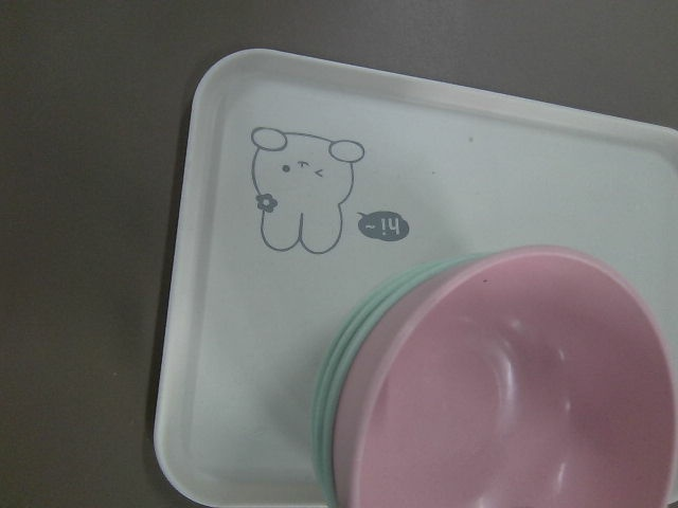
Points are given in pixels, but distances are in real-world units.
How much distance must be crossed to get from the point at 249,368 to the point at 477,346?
4.36 inches

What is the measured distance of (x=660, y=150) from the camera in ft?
1.005

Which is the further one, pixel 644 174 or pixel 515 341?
pixel 644 174

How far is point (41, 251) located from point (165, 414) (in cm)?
9.5

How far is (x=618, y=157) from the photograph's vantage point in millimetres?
299

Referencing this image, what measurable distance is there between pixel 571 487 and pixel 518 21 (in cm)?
25.2

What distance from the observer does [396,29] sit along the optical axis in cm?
27.4

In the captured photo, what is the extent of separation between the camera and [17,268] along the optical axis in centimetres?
22.5

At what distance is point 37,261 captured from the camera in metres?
0.227

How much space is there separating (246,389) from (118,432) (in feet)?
0.200

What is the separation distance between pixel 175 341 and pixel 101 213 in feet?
0.231

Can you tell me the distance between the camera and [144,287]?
0.236 m

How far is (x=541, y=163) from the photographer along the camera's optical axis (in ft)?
0.942

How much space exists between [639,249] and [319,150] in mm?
203

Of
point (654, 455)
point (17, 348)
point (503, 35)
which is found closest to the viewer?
point (654, 455)

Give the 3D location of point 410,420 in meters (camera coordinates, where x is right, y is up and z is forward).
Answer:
(0.032, -0.075, 0.224)

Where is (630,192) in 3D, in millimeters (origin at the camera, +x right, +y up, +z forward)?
(178, 40, 300)

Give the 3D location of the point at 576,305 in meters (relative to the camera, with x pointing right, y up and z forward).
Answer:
(0.094, -0.019, 0.195)

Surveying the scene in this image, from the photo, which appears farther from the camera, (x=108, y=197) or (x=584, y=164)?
(x=584, y=164)

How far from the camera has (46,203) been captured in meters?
0.229

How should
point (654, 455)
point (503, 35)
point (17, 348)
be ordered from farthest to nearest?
point (503, 35) → point (17, 348) → point (654, 455)

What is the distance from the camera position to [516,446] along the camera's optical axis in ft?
0.757

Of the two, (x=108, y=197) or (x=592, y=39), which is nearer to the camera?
(x=108, y=197)
